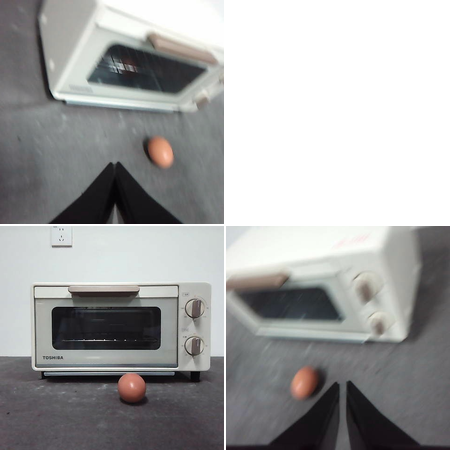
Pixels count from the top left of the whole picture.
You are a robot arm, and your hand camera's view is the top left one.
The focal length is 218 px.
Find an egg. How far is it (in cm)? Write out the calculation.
Pixel: (160, 152)
Edge pixels: (156, 136), (164, 168)
Size in the image = sqrt((164 - 156)**2 + (168 - 136)**2) = 33 px
True size ~ 6.5 cm
Depth = focal length * true size / size in the image = 218 * 6.5 / 33 = 42.9 cm
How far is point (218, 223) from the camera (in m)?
0.418
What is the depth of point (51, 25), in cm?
36.7
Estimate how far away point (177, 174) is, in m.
0.437
